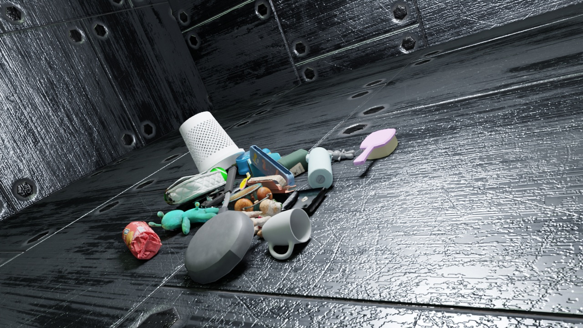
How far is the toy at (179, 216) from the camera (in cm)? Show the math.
Edge pixels: (149, 225), (218, 208)
Physical span across the view ≈ 20.4 cm
Span in the image = sqrt((218 - 149)^2 + (225 - 208)^2) = 71 px
Focal length ≈ 420 px
Distance from the camera = focal length * physical span / span in the image = 420 * 20.4 / 71 = 120.7 cm
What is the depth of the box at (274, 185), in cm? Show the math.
Edge pixels: (246, 185), (295, 185)
Physical span across the view ≈ 13.5 cm
Span in the image = 295 - 246 = 49 px
Distance from the camera = focal length * physical span / span in the image = 420 * 13.5 / 49 = 115.7 cm
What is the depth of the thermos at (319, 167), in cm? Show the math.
Edge pixels: (317, 147), (320, 187)
Physical span across the view ≈ 11.5 cm
Span in the image = sqrt((320 - 317)^2 + (187 - 147)^2) = 40 px
Distance from the camera = focal length * physical span / span in the image = 420 * 11.5 / 40 = 120.8 cm
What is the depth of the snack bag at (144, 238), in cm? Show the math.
Edge pixels: (127, 224), (155, 255)
Physical span across the view ≈ 11.2 cm
Span in the image = sqrt((155 - 127)^2 + (255 - 224)^2) = 42 px
Distance from the camera = focal length * physical span / span in the image = 420 * 11.2 / 42 = 112.0 cm
